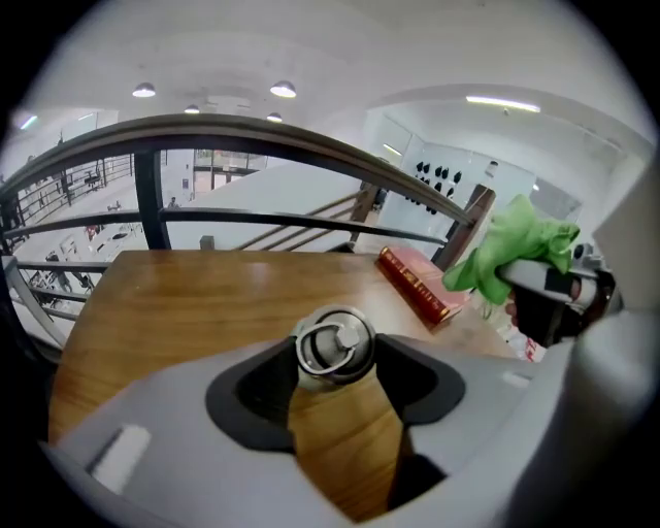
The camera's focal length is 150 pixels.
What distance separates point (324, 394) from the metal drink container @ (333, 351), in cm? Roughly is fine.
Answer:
12
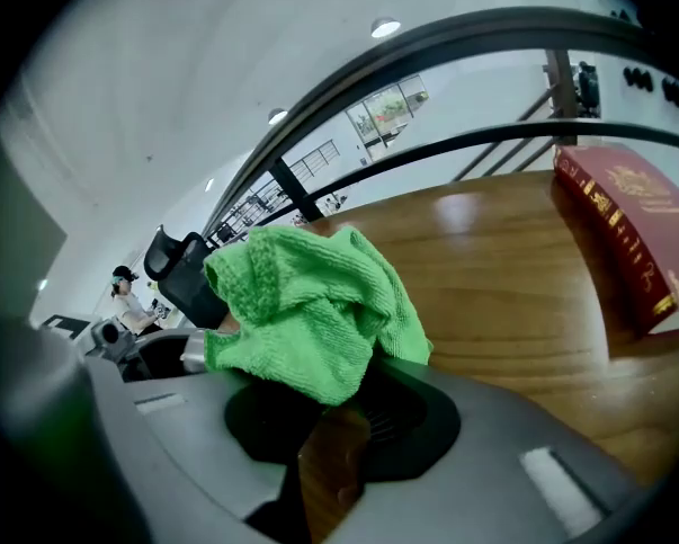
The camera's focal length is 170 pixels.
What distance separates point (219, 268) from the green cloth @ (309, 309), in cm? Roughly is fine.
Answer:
4
